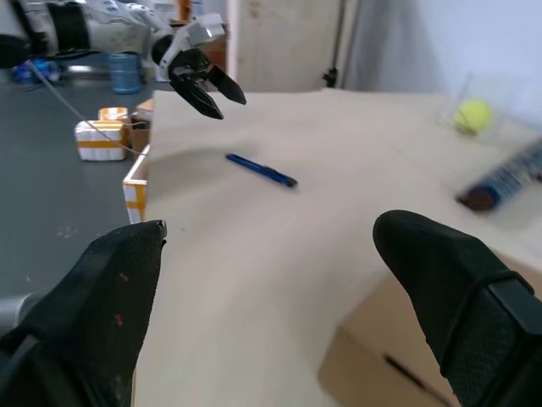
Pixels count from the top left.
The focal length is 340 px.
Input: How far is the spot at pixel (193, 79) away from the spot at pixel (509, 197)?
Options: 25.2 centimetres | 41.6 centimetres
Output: 41.6 centimetres
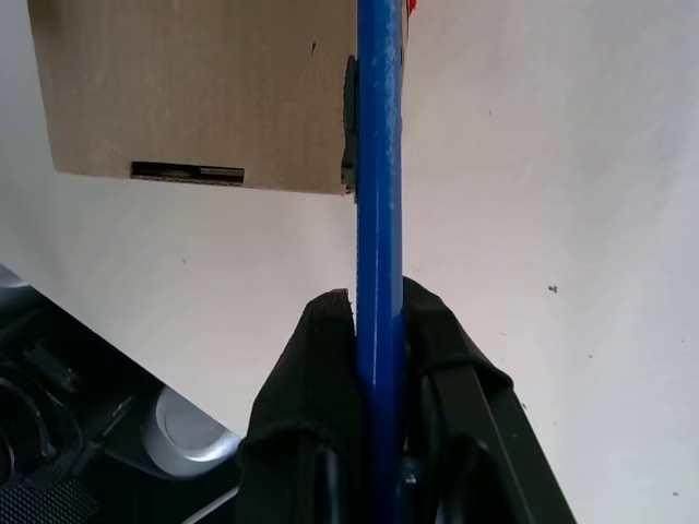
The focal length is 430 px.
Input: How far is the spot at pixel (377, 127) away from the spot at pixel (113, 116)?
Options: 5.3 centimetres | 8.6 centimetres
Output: 8.6 centimetres
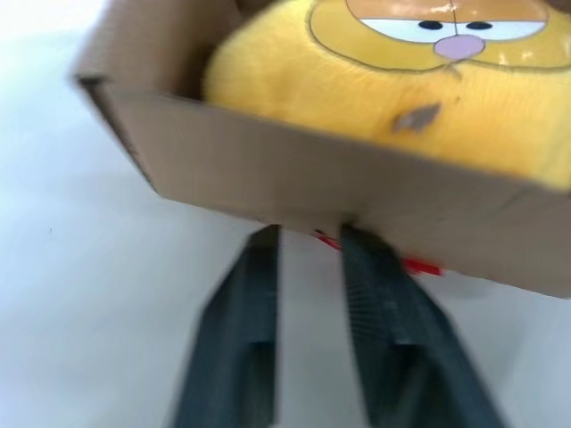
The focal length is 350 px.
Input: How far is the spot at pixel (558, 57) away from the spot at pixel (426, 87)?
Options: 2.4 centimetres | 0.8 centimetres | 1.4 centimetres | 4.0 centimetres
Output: 4.0 centimetres
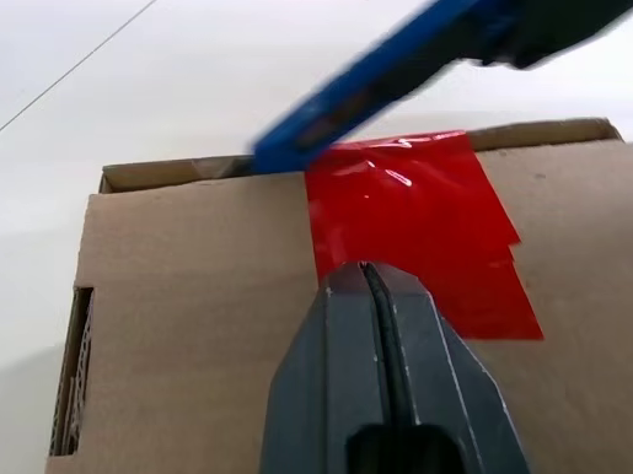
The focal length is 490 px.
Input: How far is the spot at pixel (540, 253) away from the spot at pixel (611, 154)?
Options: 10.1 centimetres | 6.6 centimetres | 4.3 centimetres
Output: 4.3 centimetres
